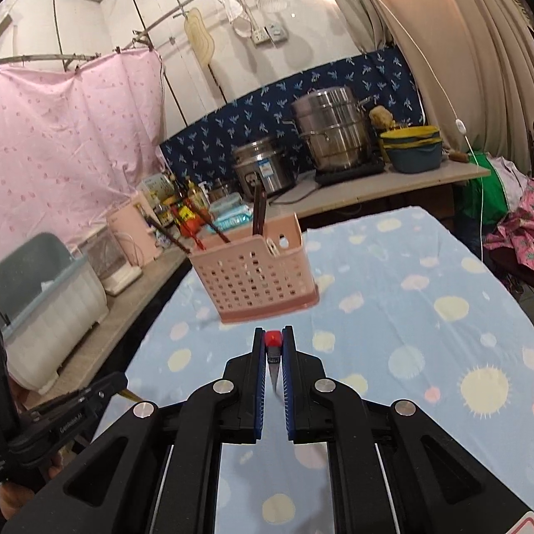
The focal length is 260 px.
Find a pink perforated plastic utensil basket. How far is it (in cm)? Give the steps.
Pixel: (248, 282)
Edge pixels: (204, 285), (307, 258)
Span in pixels = √((307 − 204)² + (285 − 258)²) = 106 px
Actual span ≈ 18.0 cm
Depth = focal length × actual span / span in pixels = 260 × 18.0 / 106 = 44.2 cm
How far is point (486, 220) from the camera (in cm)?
71.6
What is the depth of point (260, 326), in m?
0.424
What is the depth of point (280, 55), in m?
1.027
